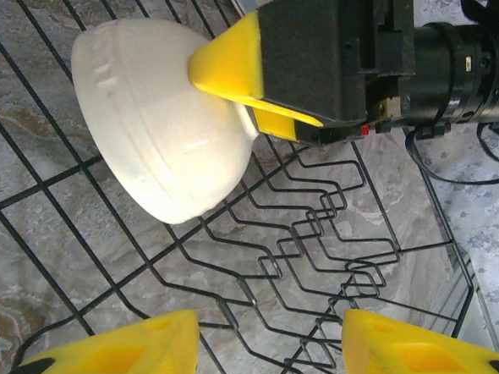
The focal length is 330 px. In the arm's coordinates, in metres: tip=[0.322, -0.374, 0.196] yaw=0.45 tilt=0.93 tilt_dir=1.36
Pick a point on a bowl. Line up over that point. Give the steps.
Bowl: pixel (156, 128)
Where the gripper would land: (108, 301)
Error right in the image ≈ -0.017 m (as if seen from straight overhead; perspective puts the point's pixel right of the landing spot)
Error up in the image ≈ 0.077 m
Image right, in the arm's axes = (cos(yaw), sin(yaw)) = (cos(0.45), sin(0.45)) = (0.900, 0.435)
Image up, in the arm's axes = (-sin(yaw), cos(yaw)) = (-0.435, 0.900)
Move = error right · image right + error up · image up = -0.017 · (0.900, 0.435) + 0.077 · (-0.435, 0.900) = (-0.049, 0.062) m
Goal = tip + move = (0.322, -0.374) + (-0.049, 0.062) = (0.273, -0.312) m
Distance to move = √((-0.049)² + 0.062²) = 0.079 m
Lined up before the move (within 0.02 m)? 0.079 ≥ 0.02, so no
